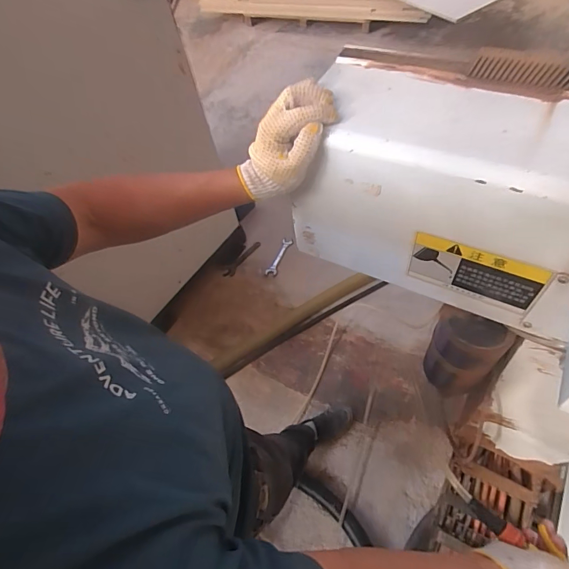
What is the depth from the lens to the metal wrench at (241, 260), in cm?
197.9
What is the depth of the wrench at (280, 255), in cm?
197.5
